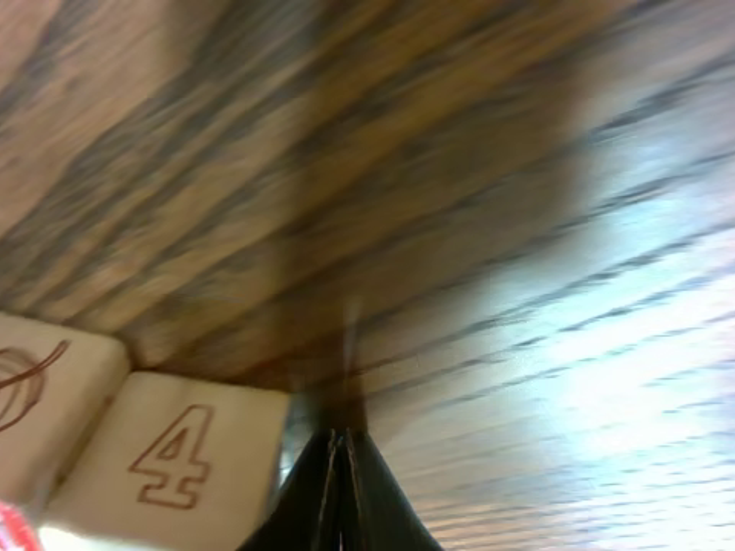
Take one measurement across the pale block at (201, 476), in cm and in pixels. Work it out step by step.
Physical span: about 3.0 cm
Opposite edges: (82, 457), (269, 487)
Span in pixels = sqrt((269 - 82)^2 + (487 - 457)^2) = 189 px
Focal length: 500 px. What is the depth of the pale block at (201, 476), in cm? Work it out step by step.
Distance from the camera = focal length * physical span / span in pixels = 500 * 3.0 / 189 = 7.9 cm
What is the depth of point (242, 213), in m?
0.07
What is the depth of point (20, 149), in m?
0.07
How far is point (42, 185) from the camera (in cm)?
7.1
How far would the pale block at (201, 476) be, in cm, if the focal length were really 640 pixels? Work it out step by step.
Distance from the camera = focal length * physical span / span in pixels = 640 * 3.0 / 189 = 10.2 cm
